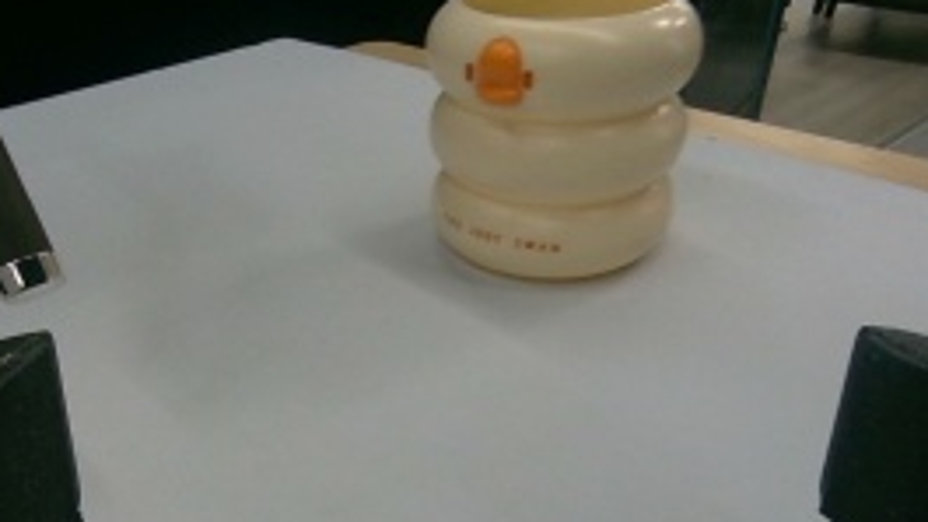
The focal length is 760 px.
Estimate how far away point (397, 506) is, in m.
0.217
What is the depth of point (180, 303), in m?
0.312
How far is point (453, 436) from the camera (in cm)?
23.9
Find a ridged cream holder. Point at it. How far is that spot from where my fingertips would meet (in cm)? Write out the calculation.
Where the fingertips would meet: pixel (454, 415), depth: about 11.2 cm
Ridged cream holder: pixel (562, 54), depth: about 25.2 cm
Ahead = object depth - fingertip depth = 25.2 - 11.2 = 14.0 cm
Right of the fingertips: about 4.7 cm
Down from the fingertips: about -11.2 cm
Total distance = sqrt(ahead^2 + right^2 + down^2) = sqrt(14.0^2 + 4.7^2 + (-11.2)^2) = 18.5 cm
